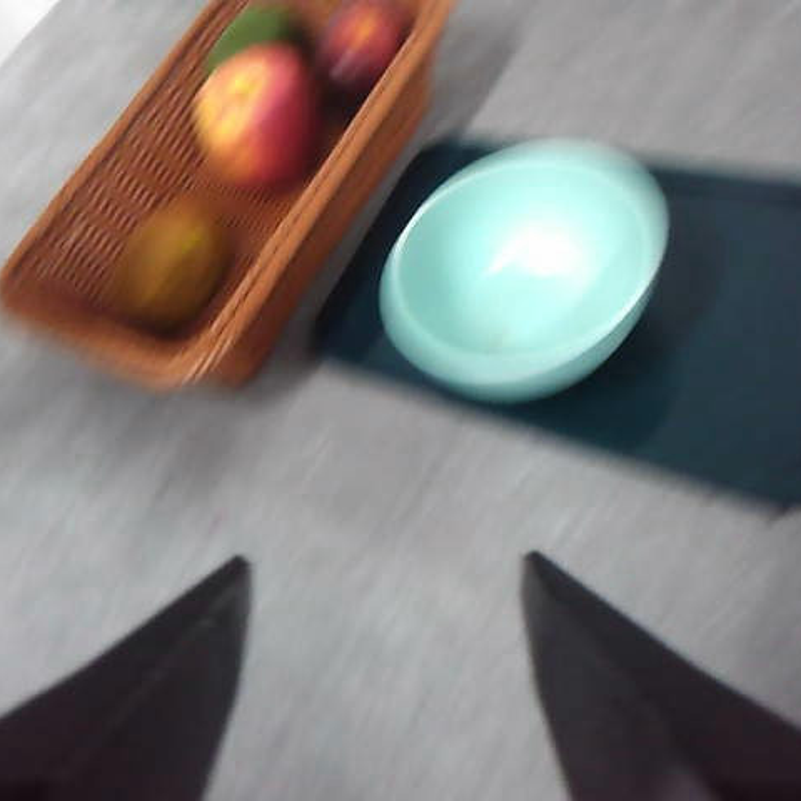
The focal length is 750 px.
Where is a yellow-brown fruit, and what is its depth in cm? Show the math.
Location: (174, 262)
Edges: (131, 318), (210, 216)
Span in pixels = √((210 − 131)² + (318 − 216)²) = 129 px
True span ≈ 7.6 cm
Distance from the camera = focal length × true span ÷ span in pixels = 750 × 7.6 ÷ 129 = 44.2 cm
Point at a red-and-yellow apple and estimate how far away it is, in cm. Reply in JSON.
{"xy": [257, 112], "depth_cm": 43.7}
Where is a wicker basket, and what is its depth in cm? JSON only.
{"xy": [152, 159], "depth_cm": 50.9}
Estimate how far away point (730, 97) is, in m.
0.414
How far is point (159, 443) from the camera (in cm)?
43.5
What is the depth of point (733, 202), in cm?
37.7
